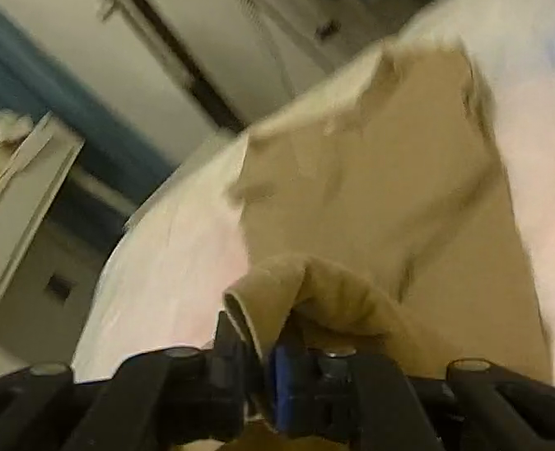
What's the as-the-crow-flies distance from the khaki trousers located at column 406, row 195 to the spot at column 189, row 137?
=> 173cm
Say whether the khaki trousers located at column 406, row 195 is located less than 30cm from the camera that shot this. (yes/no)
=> No
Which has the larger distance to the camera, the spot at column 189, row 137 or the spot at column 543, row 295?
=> The spot at column 189, row 137
